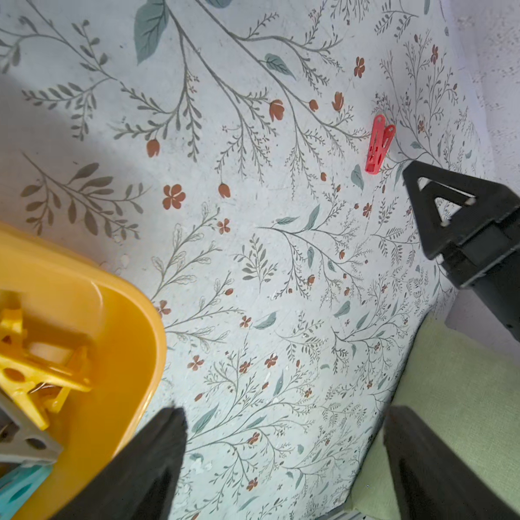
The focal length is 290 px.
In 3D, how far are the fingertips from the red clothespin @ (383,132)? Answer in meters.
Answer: About 0.316 m straight-line.
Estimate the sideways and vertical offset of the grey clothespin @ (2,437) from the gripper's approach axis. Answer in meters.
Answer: Move 0.161 m left and 0.068 m down.
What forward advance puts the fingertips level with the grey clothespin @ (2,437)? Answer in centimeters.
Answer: The grey clothespin @ (2,437) is 3.9 cm ahead.
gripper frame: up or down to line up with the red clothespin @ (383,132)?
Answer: It's up in the gripper's frame.
